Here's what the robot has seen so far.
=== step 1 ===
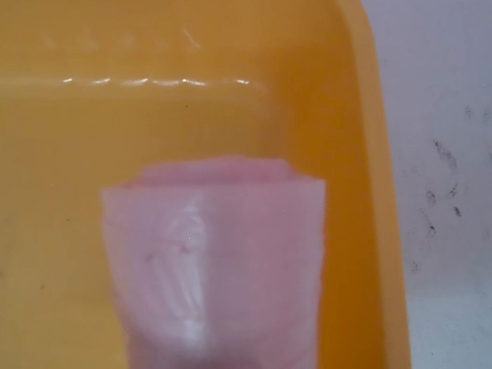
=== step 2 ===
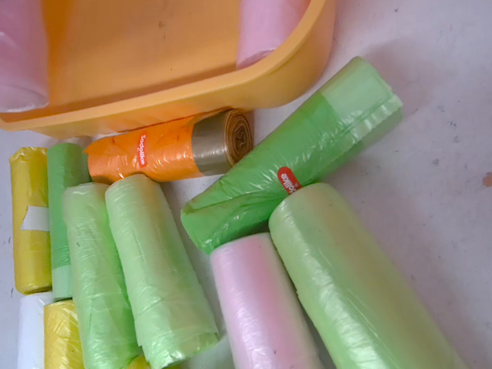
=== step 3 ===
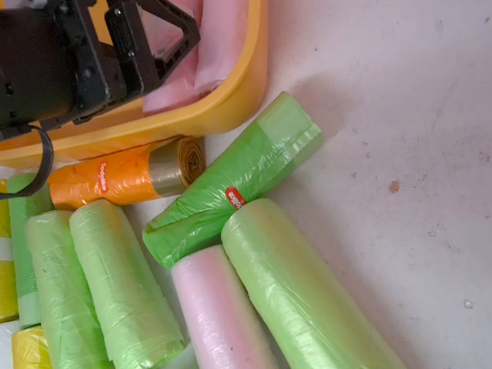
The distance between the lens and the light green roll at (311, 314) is 7.3 inches.
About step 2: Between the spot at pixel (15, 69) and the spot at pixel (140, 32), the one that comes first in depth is the spot at pixel (15, 69).
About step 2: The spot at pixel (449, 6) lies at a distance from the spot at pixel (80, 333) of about 13.3 inches.
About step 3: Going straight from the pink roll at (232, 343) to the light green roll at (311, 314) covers 2.1 inches.
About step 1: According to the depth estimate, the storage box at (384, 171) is 4.4 inches from the camera.
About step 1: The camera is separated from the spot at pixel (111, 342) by 6.0 inches.
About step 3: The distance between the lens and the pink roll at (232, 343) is 7.7 inches.
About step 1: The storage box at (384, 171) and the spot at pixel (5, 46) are 7.8 inches apart.
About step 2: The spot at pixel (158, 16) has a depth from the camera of 13.6 inches.
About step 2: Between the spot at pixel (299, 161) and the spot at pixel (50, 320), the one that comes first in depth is the spot at pixel (299, 161).
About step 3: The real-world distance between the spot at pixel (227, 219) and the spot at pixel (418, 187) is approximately 5.1 inches.
